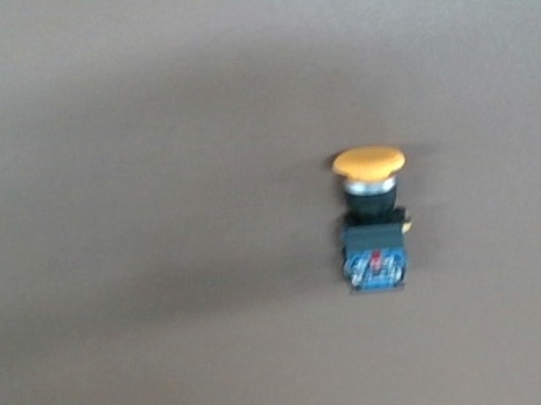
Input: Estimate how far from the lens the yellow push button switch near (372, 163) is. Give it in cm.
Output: 35.7 cm
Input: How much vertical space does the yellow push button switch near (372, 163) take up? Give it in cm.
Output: 2.1 cm
